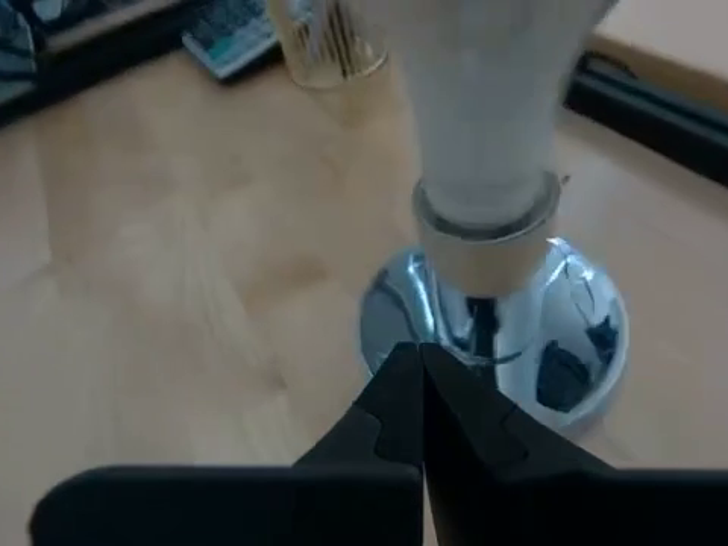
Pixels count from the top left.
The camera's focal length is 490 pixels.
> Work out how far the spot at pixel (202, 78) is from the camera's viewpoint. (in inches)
16.3
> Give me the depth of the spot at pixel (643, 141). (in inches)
9.8
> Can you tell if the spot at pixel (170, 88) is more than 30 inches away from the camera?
No
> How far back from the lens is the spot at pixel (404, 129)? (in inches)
12.1
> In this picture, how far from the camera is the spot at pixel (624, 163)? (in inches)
9.8
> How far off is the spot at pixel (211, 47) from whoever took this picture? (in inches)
16.4
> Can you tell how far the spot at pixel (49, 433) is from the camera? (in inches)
8.5
